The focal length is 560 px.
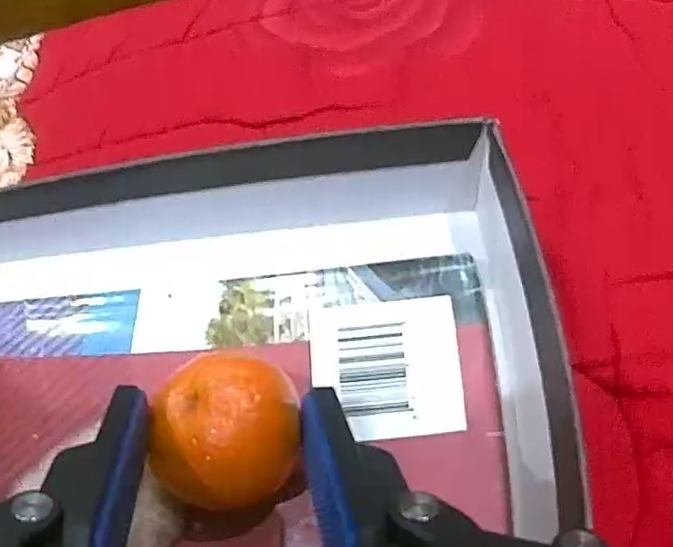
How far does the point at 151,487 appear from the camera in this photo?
0.12 meters

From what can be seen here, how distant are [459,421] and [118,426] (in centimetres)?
8.5

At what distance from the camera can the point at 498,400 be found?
5.51 inches

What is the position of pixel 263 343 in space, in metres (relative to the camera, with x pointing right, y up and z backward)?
(-0.020, -0.020, -0.155)

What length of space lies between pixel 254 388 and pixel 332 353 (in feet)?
0.13

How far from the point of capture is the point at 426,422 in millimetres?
140

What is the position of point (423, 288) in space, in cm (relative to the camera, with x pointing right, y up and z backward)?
(2.5, -0.4, -15.7)

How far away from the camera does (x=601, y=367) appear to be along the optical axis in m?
0.15

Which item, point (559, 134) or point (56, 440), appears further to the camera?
point (559, 134)

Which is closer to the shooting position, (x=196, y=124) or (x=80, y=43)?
(x=196, y=124)

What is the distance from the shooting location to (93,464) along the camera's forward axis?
0.08m

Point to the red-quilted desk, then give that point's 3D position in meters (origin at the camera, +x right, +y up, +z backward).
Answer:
(459, 62), at (0.053, 0.084, -0.213)

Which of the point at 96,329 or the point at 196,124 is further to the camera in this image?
the point at 196,124

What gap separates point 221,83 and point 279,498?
0.17 meters

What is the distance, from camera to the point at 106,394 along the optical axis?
0.15m

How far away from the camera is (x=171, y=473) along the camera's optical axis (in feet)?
0.36

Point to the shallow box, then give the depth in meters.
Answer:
(522,225), 0.134 meters

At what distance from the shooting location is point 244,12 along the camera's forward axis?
0.25 metres

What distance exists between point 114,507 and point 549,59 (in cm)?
22.2
